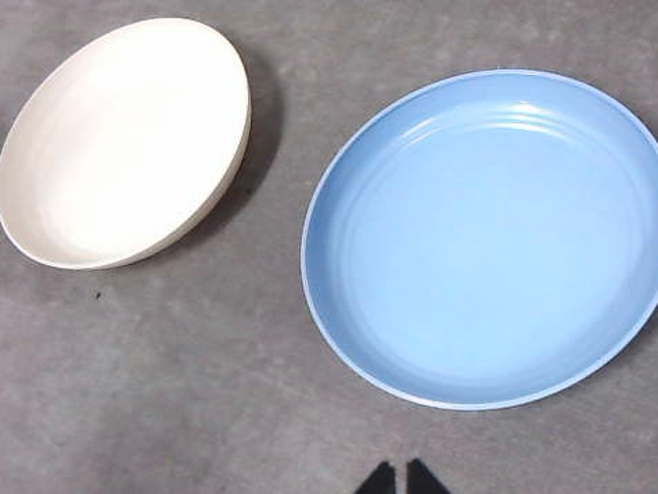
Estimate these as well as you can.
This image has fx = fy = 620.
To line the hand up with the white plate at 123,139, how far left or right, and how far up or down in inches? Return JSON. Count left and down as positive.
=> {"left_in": 7.8, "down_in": -1.5}
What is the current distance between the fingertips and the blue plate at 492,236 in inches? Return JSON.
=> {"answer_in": 9.8}
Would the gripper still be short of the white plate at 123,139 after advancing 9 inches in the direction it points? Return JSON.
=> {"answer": true}
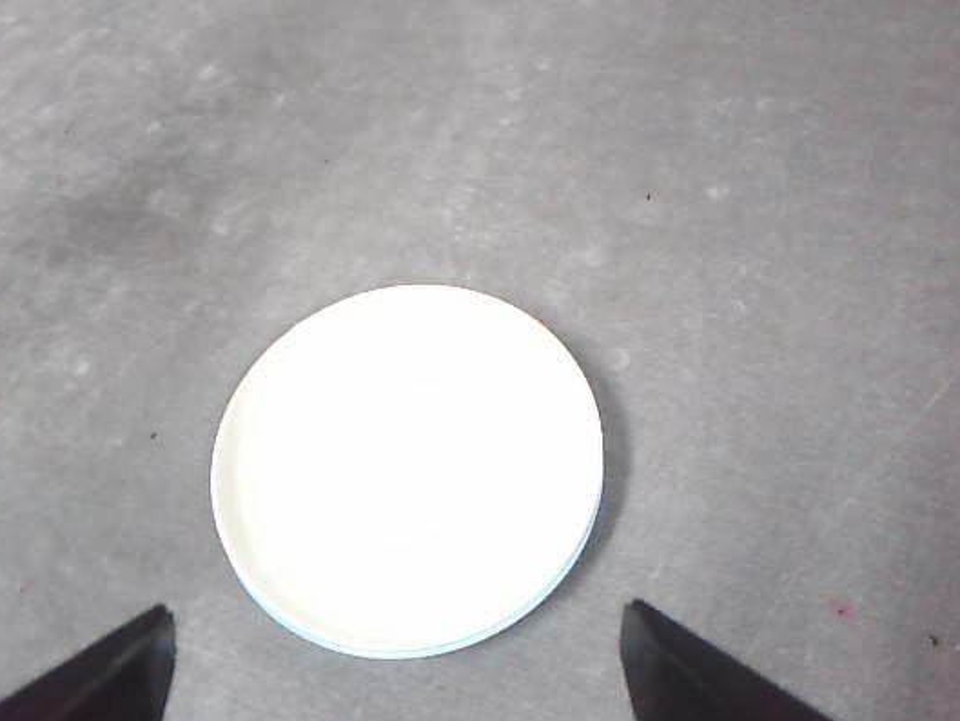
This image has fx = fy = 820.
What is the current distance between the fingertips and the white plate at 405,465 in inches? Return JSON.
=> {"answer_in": 12.7}
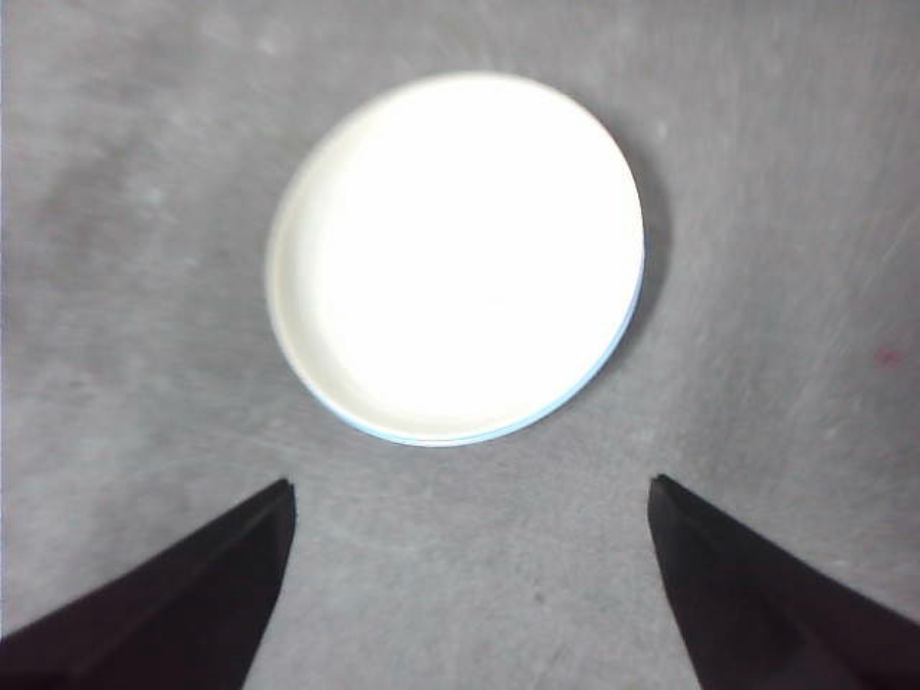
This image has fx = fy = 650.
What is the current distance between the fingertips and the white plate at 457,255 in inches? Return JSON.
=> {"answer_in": 10.2}
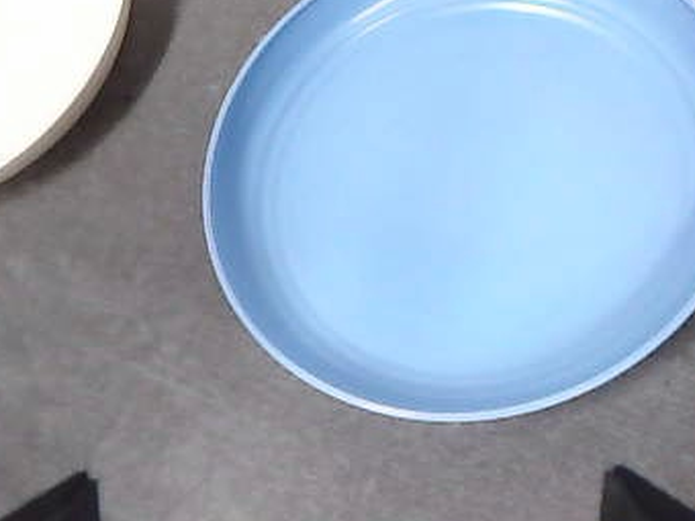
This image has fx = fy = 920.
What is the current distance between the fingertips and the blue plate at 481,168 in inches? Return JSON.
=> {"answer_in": 9.8}
